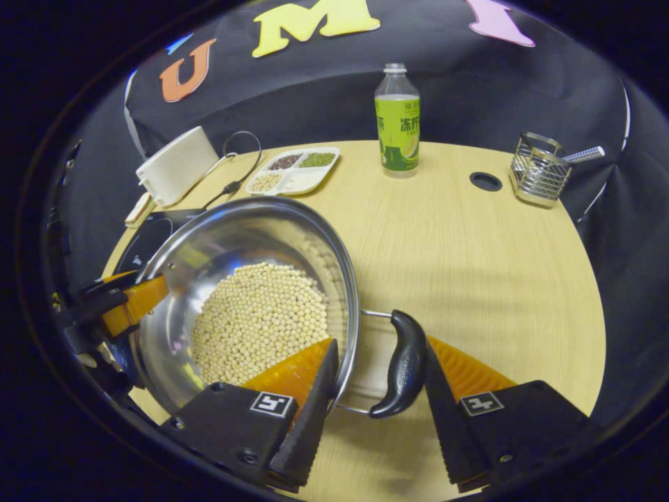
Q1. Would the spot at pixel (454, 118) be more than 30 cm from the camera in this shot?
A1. Yep

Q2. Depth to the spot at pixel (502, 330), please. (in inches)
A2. About 6.3 in

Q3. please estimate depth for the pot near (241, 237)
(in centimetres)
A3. About 25.9 cm

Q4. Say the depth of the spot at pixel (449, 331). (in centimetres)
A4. About 17.7 cm

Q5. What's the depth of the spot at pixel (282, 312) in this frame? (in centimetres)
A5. About 22.8 cm

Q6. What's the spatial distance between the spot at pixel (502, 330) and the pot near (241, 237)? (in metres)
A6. About 0.310 m

